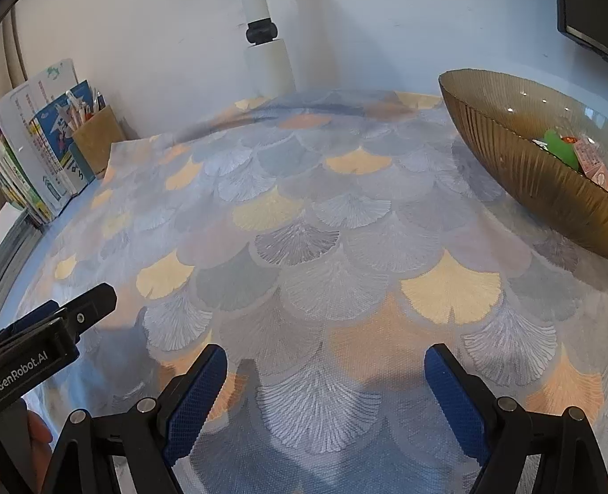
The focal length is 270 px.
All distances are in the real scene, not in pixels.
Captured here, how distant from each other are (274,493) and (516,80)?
39.8 centimetres

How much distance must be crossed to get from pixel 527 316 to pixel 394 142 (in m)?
0.200

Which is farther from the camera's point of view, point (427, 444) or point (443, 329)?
point (443, 329)

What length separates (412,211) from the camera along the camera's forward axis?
176mm

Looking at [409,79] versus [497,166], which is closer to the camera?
[497,166]

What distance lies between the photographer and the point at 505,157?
0.113 meters

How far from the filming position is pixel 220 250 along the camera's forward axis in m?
0.188

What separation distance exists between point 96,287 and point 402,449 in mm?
185

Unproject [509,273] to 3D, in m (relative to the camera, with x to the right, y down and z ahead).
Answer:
(0.119, 0.013, 0.126)

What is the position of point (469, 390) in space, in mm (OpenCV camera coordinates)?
(52, 45, 66)

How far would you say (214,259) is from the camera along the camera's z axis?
18.3cm

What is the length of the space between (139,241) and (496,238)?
0.287 metres

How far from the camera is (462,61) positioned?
26.3 cm

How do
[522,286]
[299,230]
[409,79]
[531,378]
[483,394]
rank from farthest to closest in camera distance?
[409,79]
[299,230]
[522,286]
[531,378]
[483,394]

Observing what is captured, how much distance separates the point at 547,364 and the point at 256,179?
250 millimetres

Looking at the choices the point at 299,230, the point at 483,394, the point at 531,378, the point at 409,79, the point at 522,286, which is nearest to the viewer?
the point at 483,394

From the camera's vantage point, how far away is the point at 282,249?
176 mm

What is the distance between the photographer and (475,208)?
16.7 centimetres

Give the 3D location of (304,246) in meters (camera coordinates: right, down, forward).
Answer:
(0.000, 0.000, 0.173)

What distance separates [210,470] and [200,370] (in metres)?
0.057

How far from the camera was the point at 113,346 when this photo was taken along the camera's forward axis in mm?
147

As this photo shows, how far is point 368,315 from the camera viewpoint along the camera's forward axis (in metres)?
0.131

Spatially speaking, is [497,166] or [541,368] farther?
[497,166]
